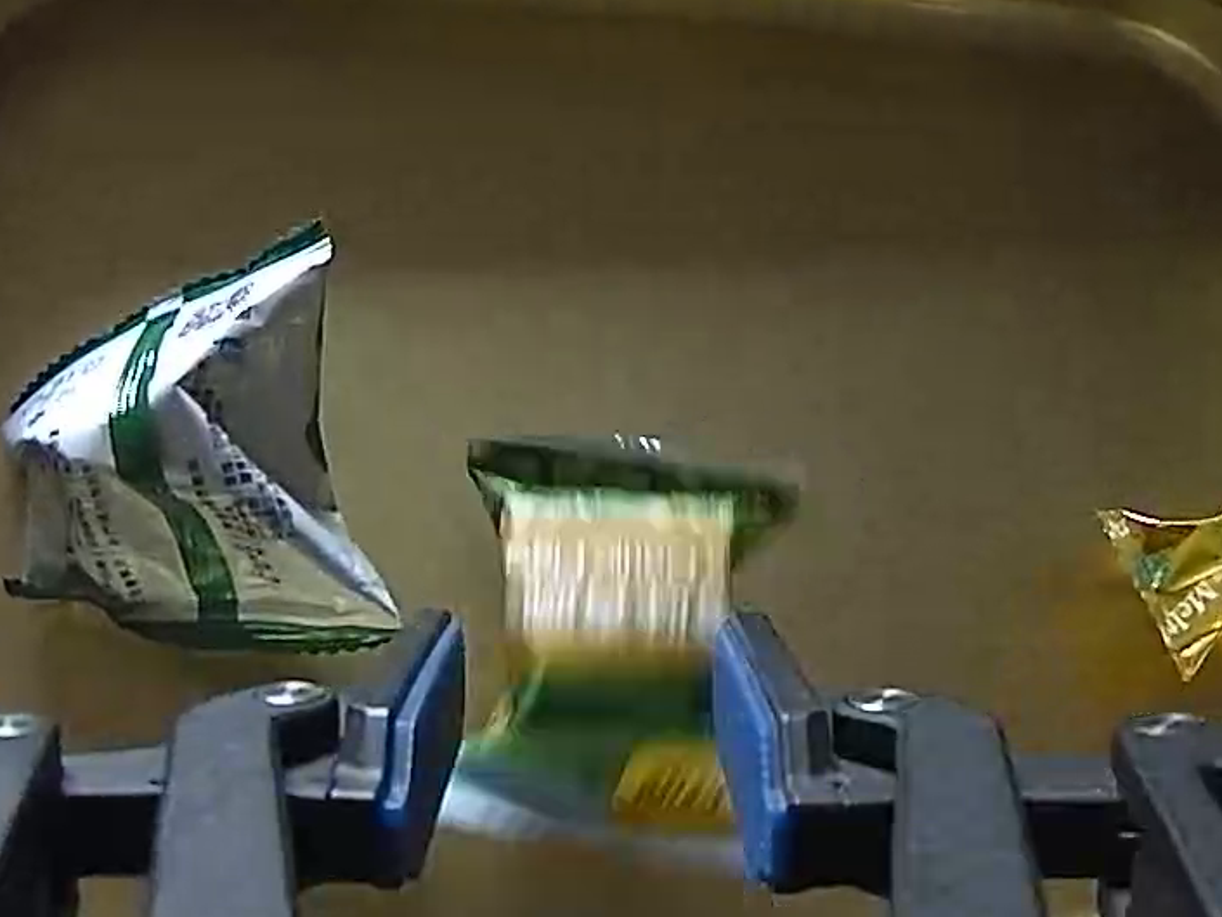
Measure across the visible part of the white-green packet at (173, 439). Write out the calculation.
Physical size ≈ 5.3 cm
Edge pixels: (149, 304), (212, 648)
Size in the image = √((212 - 149)² + (648 - 304)²) = 350 px
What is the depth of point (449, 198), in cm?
24.2
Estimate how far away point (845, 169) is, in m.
0.264
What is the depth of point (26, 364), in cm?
20.9
